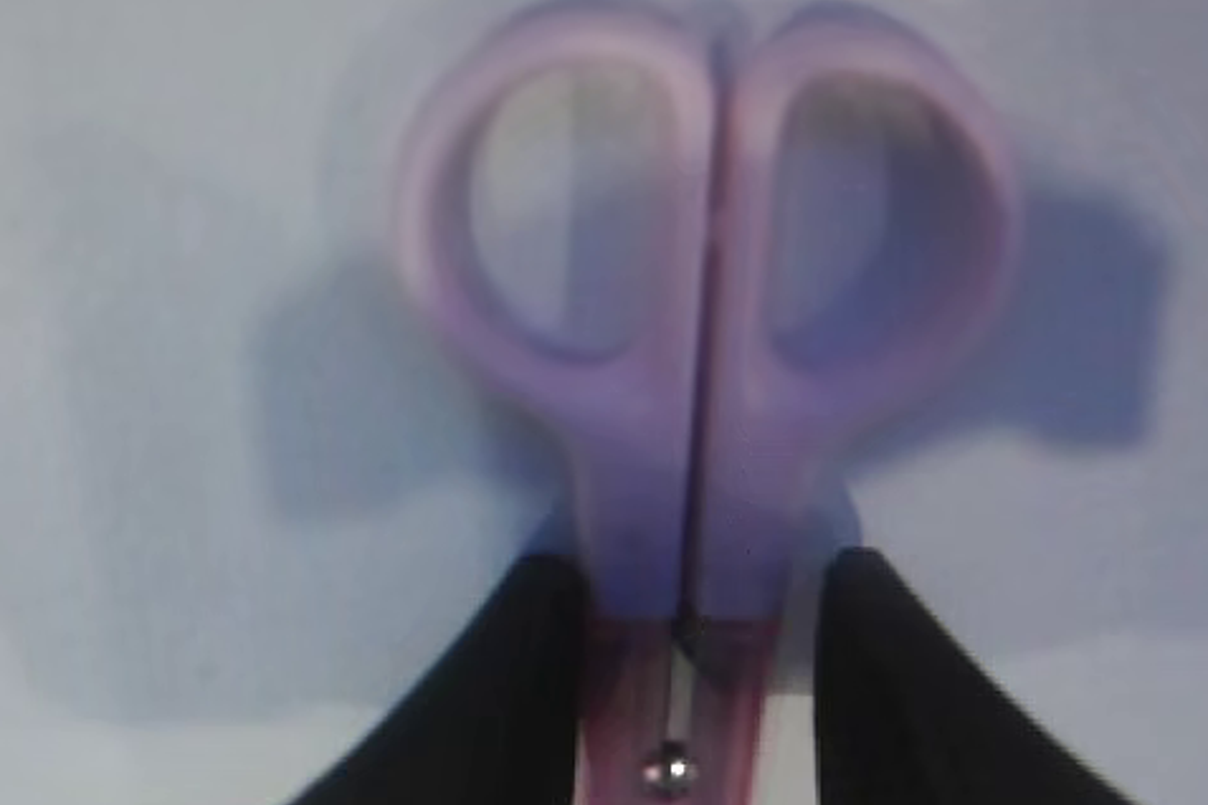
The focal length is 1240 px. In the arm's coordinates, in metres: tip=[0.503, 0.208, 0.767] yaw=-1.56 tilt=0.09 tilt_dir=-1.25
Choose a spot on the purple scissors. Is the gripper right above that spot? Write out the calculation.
Purple scissors: pixel (702, 434)
Where the gripper would land: (696, 639)
Error right in the image ≈ 0.000 m
Error up in the image ≈ 0.022 m
Image right, in the arm's axes = (cos(yaw), sin(yaw)) = (cos(-1.56), sin(-1.56)) = (0.011, -1.000)
Image up, in the arm's axes = (-sin(yaw), cos(yaw)) = (1.000, 0.011)
Move = error right * image right + error up * image up = 0.000 * (0.011, -1.000) + 0.022 * (1.000, 0.011) = (0.022, 0.000) m
Target = tip + move = (0.503, 0.208) + (0.022, 0.000) = (0.525, 0.208) m
Distance to move = sqrt(0.022^2 + 0.000^2) = 0.022 m
Lined up (within 0.02 m)? 0.022 >= 0.02, so no
